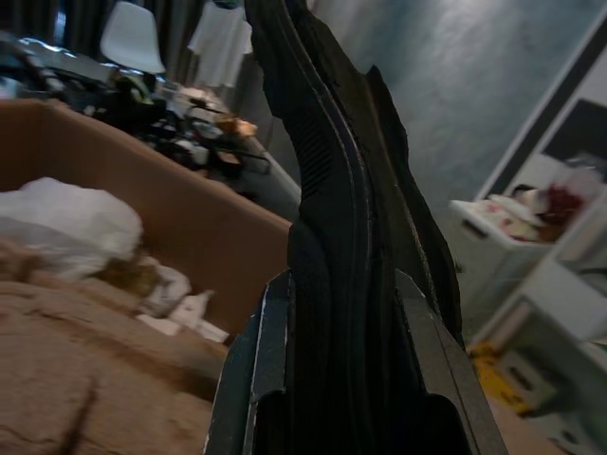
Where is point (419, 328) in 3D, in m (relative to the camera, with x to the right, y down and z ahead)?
(0.023, 0.021, 0.075)

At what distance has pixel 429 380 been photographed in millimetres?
66

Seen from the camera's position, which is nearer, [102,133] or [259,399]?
[259,399]

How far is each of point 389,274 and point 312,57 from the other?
0.238 feet

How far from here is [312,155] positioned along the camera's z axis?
0.11 metres

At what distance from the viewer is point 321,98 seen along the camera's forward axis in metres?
0.11

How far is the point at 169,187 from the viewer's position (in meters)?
0.80

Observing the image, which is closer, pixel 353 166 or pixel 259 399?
pixel 259 399

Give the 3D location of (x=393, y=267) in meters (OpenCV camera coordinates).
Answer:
(0.020, 0.010, 0.086)

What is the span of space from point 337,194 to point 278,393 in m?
0.05

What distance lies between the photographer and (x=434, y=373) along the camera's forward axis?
67 millimetres

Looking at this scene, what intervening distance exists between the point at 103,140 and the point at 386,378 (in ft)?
2.93

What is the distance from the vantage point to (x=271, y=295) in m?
0.09

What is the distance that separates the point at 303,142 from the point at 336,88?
19 mm

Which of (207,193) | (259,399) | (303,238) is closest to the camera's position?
(259,399)

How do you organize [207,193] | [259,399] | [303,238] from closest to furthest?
[259,399]
[303,238]
[207,193]

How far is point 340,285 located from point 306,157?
4.3 cm

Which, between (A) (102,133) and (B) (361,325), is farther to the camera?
(A) (102,133)

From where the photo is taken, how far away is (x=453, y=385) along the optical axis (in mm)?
65

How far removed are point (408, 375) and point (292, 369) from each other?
0.02 m

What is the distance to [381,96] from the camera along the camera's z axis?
0.487 ft

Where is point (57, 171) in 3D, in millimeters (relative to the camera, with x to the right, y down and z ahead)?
(-537, -113, 833)

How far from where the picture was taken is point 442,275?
0.11 metres
